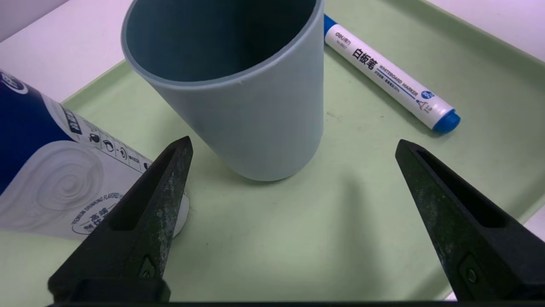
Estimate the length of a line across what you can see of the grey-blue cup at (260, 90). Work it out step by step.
Actual size ≈ 6.4 cm
Edge pixels: (156, 90), (322, 90)
Apparent size = 322 - 156 = 166 px
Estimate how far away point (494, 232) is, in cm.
7.2
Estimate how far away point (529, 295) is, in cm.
6.2
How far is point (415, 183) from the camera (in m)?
0.107
